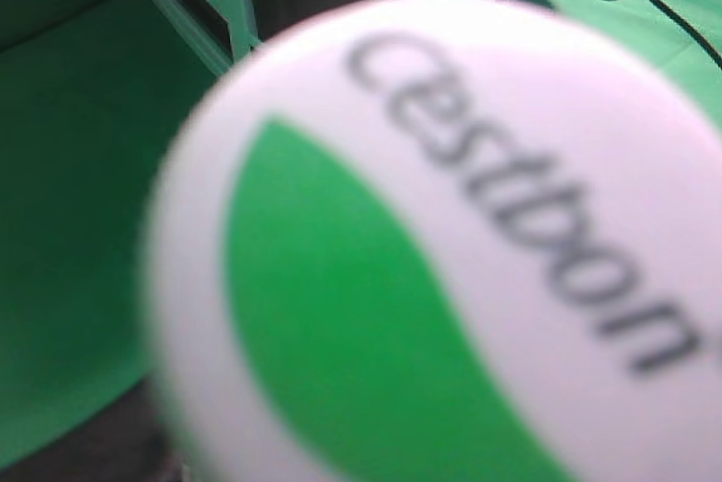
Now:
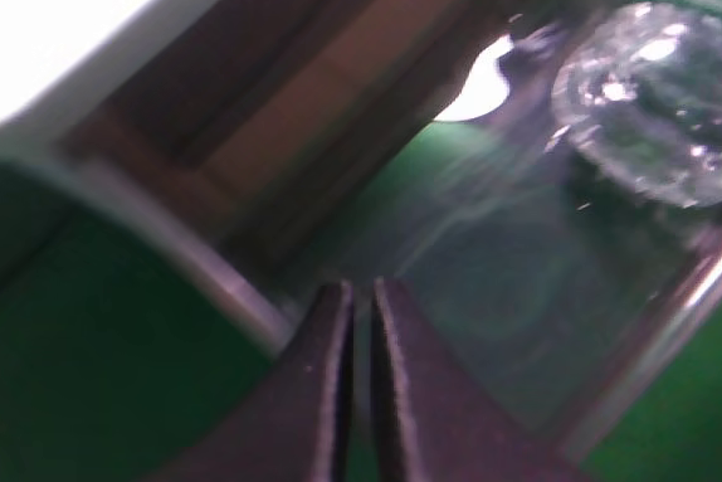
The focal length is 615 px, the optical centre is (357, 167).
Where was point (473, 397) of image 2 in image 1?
on the gripper
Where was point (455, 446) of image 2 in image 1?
on the gripper
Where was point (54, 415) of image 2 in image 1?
[105, 83]
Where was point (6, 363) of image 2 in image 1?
[64, 44]
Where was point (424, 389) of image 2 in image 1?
on the gripper
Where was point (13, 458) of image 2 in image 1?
[63, 104]
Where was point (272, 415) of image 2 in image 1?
on the gripper
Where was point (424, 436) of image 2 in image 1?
on the gripper
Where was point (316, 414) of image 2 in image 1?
on the gripper
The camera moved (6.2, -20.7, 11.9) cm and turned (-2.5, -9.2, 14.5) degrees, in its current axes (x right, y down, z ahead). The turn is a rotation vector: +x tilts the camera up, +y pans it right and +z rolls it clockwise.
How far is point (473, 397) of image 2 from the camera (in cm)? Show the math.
In image 1: it moves with the camera, so can't triangulate
Depth by eye: about 7.9 cm
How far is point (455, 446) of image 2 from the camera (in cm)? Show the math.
In image 1: it moves with the camera, so can't triangulate
Depth by eye: about 6.8 cm
